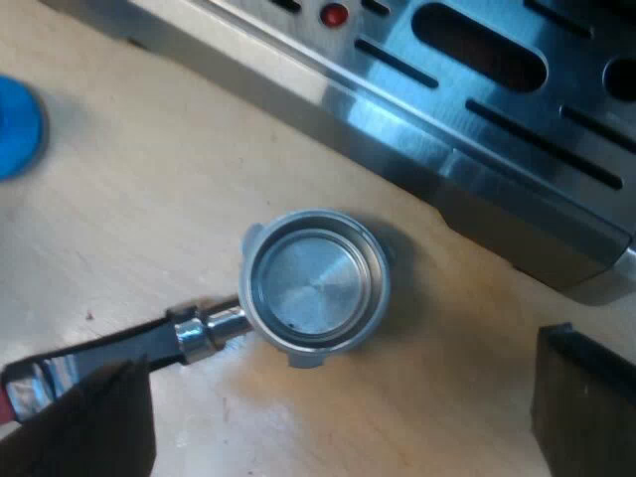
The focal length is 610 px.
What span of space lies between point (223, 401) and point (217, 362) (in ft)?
0.06

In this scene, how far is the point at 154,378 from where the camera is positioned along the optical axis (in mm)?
273

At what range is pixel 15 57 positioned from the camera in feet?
0.93

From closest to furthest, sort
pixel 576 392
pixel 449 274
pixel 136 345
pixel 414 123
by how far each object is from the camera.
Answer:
pixel 576 392
pixel 414 123
pixel 136 345
pixel 449 274

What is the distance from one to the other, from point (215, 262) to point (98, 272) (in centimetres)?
5.2

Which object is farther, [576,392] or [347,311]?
[347,311]

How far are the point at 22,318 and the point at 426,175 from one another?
0.19 m

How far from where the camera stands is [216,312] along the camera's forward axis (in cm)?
25.7

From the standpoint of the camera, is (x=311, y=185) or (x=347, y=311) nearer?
(x=347, y=311)

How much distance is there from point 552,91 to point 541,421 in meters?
0.16

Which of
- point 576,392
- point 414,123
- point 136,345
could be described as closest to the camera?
point 576,392

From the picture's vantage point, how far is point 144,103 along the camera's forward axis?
0.932ft

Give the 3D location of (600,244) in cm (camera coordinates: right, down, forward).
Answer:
(10.1, -0.2, 22.5)

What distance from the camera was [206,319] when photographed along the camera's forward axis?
0.25 m

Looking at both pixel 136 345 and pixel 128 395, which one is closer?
pixel 128 395

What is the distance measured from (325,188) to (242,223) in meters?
0.04

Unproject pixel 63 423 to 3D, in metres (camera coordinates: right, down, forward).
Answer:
(-0.033, 0.022, 0.076)

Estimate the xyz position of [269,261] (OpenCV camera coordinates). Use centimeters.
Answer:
(-2.4, 0.5, 24.9)

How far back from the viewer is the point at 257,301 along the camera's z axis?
23.9 centimetres

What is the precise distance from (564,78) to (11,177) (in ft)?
0.78

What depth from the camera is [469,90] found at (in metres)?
0.23

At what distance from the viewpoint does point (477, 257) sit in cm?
28.1

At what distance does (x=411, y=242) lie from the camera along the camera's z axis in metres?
0.28
